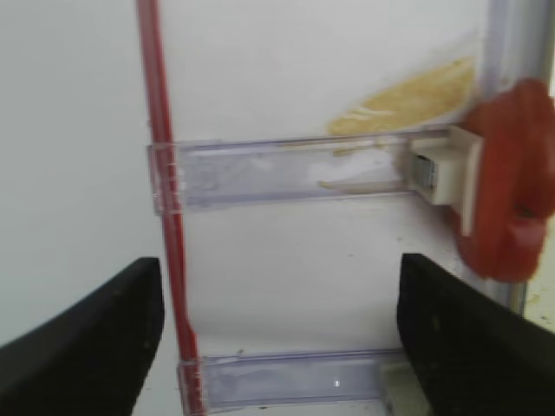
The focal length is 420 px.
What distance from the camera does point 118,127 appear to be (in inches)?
8.86

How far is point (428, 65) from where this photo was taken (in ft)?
0.693

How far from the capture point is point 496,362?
71 millimetres

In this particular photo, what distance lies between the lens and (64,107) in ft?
0.731

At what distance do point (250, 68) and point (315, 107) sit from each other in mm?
38

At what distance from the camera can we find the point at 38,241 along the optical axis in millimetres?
246

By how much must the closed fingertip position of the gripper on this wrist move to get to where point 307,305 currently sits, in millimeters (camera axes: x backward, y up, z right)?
(-132, -42, 16)

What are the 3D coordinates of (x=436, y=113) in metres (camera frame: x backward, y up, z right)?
(-0.218, 0.038, 0.081)

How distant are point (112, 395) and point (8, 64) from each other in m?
0.196

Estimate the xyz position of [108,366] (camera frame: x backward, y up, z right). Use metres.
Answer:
(-0.087, -0.036, -0.034)

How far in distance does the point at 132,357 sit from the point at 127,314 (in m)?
0.011

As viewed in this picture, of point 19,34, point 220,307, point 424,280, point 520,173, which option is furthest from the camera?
point 220,307

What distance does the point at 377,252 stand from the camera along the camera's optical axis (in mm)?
242

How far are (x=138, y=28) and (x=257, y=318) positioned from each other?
0.569ft

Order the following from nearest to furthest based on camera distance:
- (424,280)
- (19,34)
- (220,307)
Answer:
(424,280)
(19,34)
(220,307)

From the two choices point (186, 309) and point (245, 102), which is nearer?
point (245, 102)

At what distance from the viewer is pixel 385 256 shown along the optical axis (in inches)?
9.54

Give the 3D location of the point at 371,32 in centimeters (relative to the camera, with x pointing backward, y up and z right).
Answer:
(-20.8, 7.6, 4.5)

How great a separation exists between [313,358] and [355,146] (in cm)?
13.5

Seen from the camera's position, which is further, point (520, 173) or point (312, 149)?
point (312, 149)

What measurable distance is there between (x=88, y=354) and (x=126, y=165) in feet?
0.545

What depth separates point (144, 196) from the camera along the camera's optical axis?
23.6 cm

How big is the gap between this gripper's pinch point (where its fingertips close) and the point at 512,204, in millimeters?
104

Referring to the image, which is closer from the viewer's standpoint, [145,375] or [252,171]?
[145,375]

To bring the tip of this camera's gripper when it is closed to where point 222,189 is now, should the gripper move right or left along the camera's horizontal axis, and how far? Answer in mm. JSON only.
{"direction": "left", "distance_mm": 32}

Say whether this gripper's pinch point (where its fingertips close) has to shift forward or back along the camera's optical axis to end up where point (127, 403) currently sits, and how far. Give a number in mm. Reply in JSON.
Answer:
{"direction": "back", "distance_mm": 25}

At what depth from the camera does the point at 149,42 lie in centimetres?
21.2
